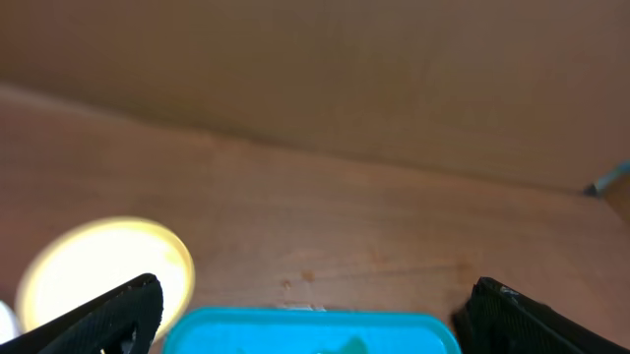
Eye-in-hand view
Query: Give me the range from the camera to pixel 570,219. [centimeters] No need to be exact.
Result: 83 cm
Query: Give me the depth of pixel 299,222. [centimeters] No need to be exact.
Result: 57 cm
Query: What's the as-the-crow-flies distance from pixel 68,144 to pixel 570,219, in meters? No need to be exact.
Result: 1.14 m
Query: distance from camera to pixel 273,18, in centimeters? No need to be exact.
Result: 50 cm
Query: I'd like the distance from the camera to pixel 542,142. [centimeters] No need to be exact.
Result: 75 cm
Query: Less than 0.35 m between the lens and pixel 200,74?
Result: no
